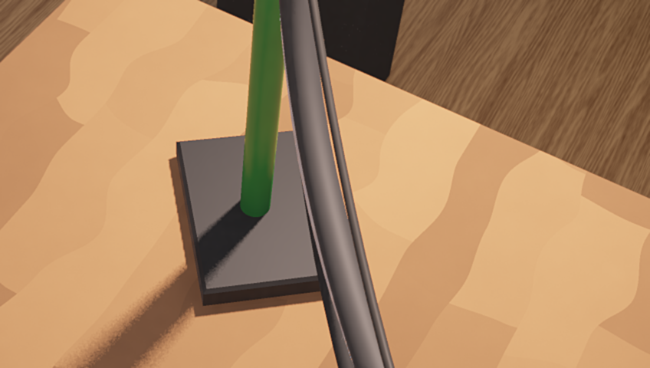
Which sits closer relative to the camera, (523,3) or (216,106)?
(216,106)

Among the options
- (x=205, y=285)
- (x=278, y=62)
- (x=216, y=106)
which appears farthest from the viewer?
(x=216, y=106)

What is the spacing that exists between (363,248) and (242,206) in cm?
23.4

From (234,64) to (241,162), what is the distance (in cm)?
9.4

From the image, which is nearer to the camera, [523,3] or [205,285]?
[205,285]

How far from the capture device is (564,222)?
678 mm

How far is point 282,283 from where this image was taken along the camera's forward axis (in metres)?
0.615

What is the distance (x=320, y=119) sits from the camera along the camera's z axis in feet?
1.538

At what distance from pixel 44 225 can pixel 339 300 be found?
26.6cm

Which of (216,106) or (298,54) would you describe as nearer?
(298,54)

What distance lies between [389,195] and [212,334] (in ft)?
0.456

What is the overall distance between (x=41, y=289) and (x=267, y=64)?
179 mm

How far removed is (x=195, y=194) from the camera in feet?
2.117

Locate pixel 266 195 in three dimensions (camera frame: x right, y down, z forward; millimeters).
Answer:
(-32, 6, 628)

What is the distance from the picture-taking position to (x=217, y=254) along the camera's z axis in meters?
0.621

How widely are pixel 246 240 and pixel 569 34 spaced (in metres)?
1.628

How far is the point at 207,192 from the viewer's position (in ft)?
2.123

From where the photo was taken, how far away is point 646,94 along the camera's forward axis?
2068mm

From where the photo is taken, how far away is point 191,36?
2.442 ft

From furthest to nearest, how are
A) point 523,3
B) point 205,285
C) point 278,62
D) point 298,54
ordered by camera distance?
point 523,3, point 205,285, point 278,62, point 298,54

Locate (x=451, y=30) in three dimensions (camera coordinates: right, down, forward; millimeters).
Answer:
(230, -281, 2123)

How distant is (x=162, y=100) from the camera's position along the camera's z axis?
0.707 metres

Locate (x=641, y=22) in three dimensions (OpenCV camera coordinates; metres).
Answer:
(0.597, -0.304, 2.189)
